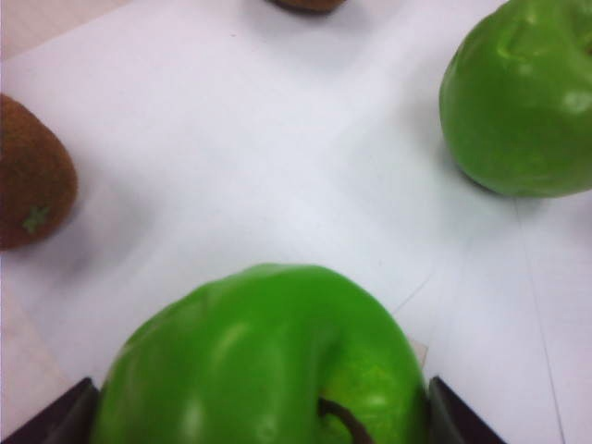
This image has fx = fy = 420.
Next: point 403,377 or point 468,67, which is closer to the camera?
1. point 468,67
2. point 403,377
2. point 403,377
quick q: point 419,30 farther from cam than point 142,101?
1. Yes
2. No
1. Yes
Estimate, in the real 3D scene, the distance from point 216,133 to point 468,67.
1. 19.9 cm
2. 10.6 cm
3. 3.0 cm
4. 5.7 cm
2. 10.6 cm
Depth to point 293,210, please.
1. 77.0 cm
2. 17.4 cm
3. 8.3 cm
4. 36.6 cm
2. 17.4 cm
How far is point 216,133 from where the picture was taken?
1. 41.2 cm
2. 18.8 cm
2. 18.8 cm
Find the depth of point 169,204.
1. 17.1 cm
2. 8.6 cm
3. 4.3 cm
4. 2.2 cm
1. 17.1 cm
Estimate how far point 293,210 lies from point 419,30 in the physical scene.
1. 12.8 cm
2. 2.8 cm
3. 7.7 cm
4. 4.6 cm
1. 12.8 cm
